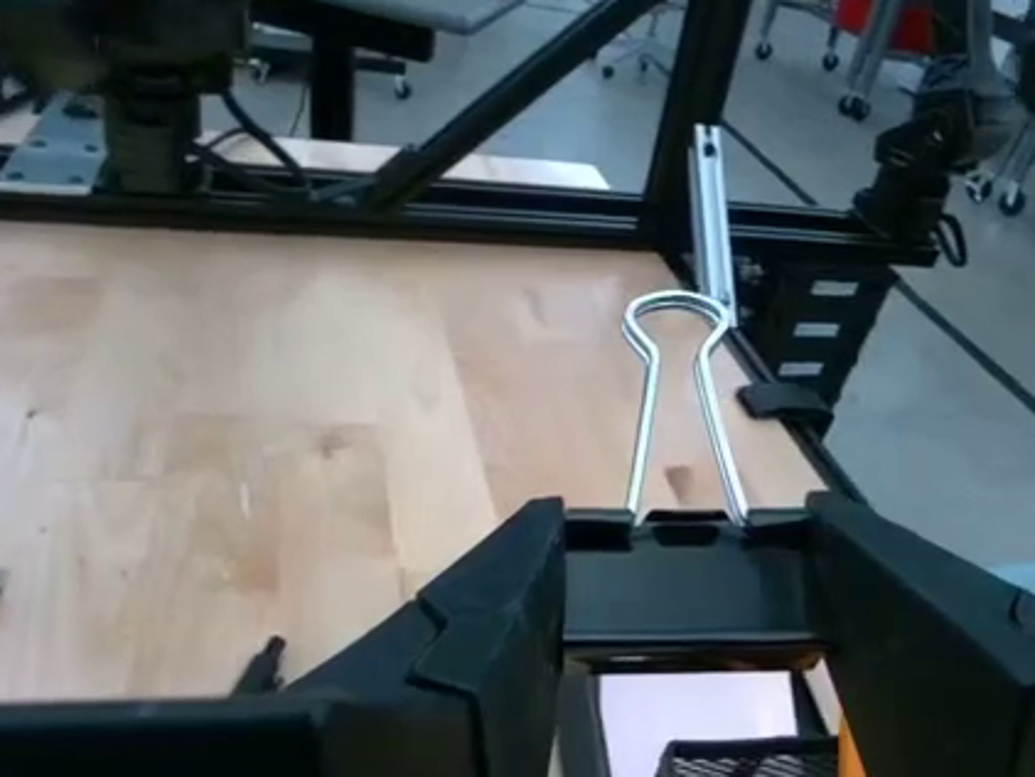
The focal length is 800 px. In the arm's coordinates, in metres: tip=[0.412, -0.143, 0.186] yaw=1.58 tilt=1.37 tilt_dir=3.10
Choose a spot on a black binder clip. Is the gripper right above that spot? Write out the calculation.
Black binder clip: at (682, 576)
Where the gripper would land: (682, 520)
Offset right in the image ≈ -0.001 m
Offset up in the image ≈ -0.011 m
Image right, in the arm's axes = (cos(yaw), sin(yaw)) = (cos(1.58), sin(1.58)) = (-0.009, 1.000)
Image up, in the arm's axes = (-sin(yaw), cos(yaw)) = (-1.000, -0.009)
Move = offset right · image right + offset up · image up = -0.001 · (-0.009, 1.000) + (-0.011) · (-1.000, -0.009) = (0.011, -0.001) m
Target = tip + move = (0.412, -0.143) + (0.011, -0.001) = (0.423, -0.144) m
Distance to move = √(0.011² + (-0.001)²) = 0.011 m
Lined up (within 0.02 m)? 0.011 < 0.02, so yes
